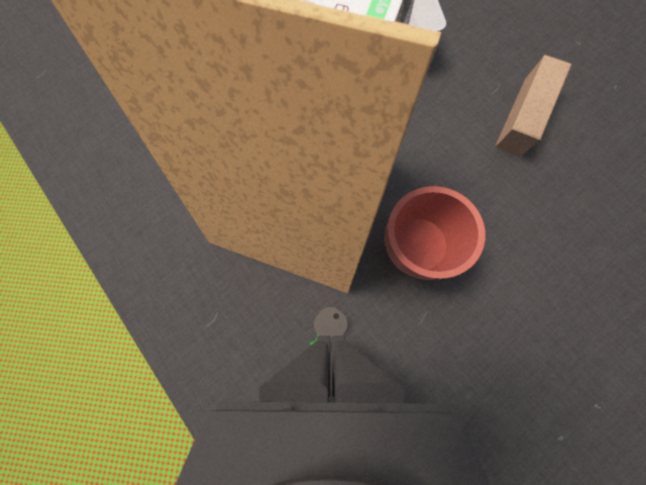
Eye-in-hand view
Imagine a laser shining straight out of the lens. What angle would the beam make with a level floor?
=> 77 deg.
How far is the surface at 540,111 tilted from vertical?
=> 90 deg.
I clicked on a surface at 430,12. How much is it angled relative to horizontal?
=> 90 deg.
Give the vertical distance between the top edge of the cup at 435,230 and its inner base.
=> 4 cm.
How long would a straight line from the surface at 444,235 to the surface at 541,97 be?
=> 11 cm.
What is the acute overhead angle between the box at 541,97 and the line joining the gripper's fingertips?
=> 62 deg.
